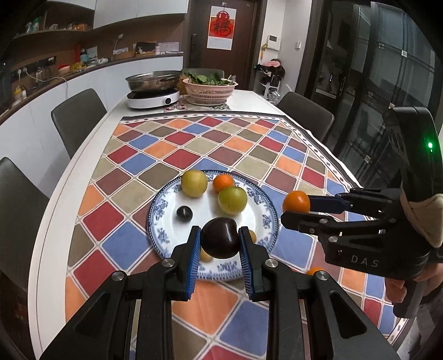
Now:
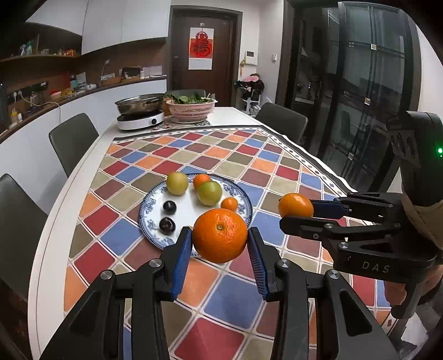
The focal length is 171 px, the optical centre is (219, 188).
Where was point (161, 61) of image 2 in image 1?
[179, 37]
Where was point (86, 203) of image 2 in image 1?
[87, 197]
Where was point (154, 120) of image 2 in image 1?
[168, 100]
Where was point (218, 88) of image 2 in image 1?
[237, 69]
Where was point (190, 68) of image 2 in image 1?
[208, 46]
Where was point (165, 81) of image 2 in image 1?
[181, 58]
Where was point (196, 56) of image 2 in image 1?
[216, 35]
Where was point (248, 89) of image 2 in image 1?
[268, 73]
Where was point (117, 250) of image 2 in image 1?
[121, 262]
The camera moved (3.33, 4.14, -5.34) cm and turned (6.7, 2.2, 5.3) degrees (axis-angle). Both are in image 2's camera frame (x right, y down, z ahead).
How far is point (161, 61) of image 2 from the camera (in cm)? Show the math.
In image 1: (179, 37)
Lens distortion: too large to triangulate
Estimated depth ≈ 154.1 cm
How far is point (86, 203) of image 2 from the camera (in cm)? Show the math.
In image 1: (87, 197)
Lens distortion: too large to triangulate
Estimated depth ≈ 31.6 cm
